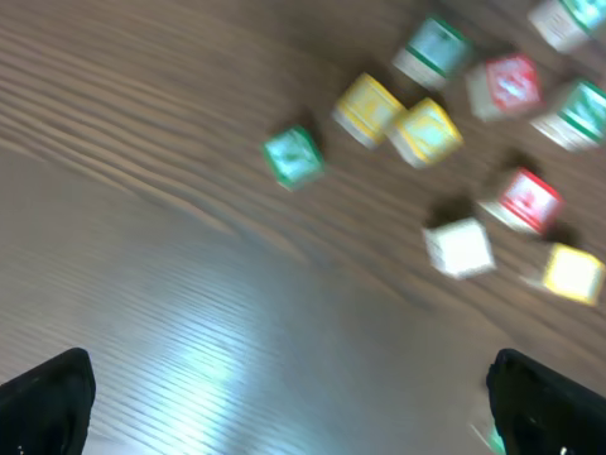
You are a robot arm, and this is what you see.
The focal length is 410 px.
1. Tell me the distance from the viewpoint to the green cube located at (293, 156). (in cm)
27.1
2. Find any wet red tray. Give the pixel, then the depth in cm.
no wet red tray visible
